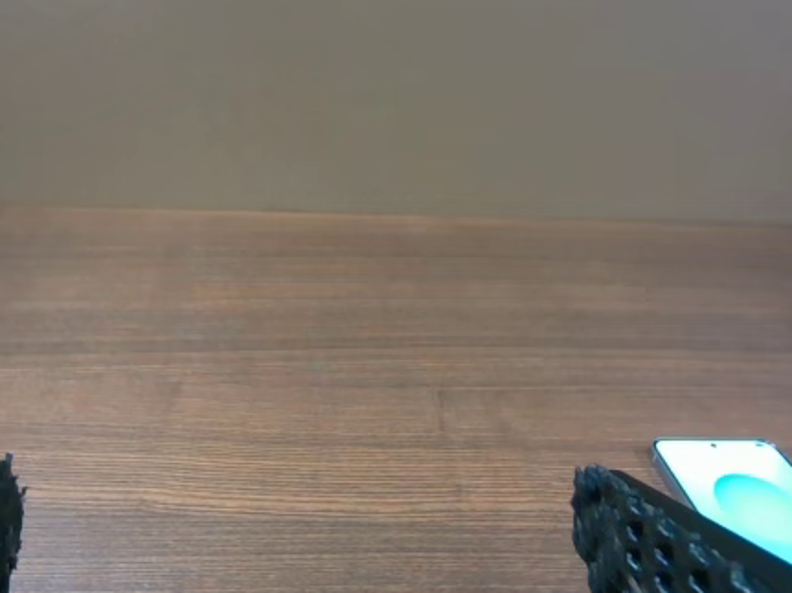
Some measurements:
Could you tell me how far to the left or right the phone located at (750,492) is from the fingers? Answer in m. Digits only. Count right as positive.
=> +0.229
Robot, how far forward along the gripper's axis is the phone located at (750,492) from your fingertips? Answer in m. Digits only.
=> 0.156
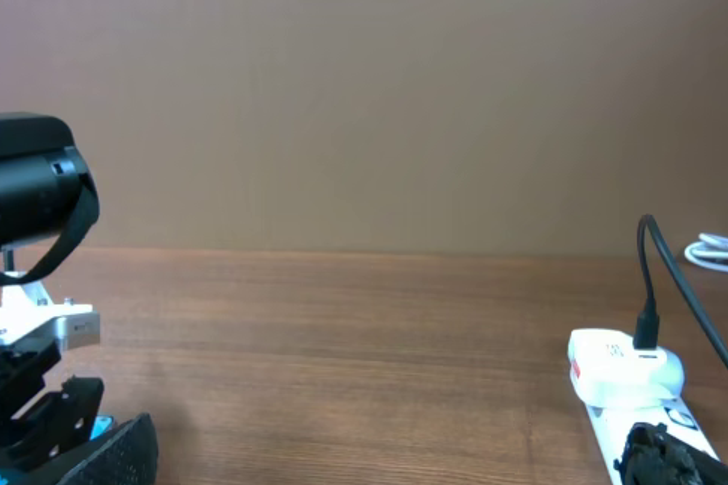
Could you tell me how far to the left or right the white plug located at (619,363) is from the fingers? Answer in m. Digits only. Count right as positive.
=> +0.158
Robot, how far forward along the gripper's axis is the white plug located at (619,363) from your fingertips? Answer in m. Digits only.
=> 0.206
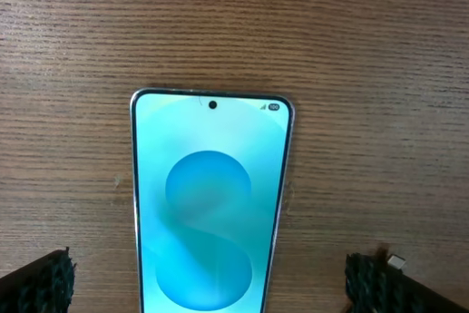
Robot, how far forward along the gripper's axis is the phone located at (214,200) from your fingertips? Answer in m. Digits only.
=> 0.049
